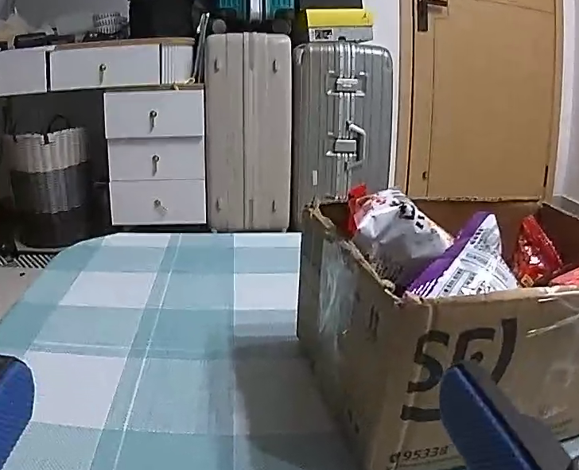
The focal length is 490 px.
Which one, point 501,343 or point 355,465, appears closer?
point 501,343

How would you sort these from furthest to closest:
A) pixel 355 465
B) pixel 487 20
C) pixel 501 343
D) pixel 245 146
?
pixel 487 20
pixel 245 146
pixel 355 465
pixel 501 343

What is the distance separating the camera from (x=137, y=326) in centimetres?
37.5

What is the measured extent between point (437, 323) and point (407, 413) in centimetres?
4.8

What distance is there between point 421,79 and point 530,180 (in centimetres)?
86.4

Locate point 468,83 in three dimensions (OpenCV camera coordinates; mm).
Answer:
(902, -738, 2258)

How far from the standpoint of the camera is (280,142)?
1707 mm

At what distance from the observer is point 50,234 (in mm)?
1699

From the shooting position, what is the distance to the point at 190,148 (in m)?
1.679

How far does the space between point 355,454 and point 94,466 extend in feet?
0.460

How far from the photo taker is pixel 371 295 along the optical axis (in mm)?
222

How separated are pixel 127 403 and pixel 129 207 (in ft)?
5.040

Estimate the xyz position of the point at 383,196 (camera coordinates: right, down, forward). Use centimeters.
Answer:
(5.8, -2.4, 29.7)

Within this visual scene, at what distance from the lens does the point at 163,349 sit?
1.131 ft

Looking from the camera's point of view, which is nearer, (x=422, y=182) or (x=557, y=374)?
(x=557, y=374)

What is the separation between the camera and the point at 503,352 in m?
0.211

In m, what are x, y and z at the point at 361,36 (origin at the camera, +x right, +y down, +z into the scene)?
(0.287, -0.750, 1.759)

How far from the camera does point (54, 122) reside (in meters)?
1.893

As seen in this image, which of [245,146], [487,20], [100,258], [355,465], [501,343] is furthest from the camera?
[487,20]

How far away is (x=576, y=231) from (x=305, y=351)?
226 mm

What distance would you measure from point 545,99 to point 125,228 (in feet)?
7.267

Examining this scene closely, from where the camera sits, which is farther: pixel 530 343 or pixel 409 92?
pixel 409 92

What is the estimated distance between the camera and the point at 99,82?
1.550 meters
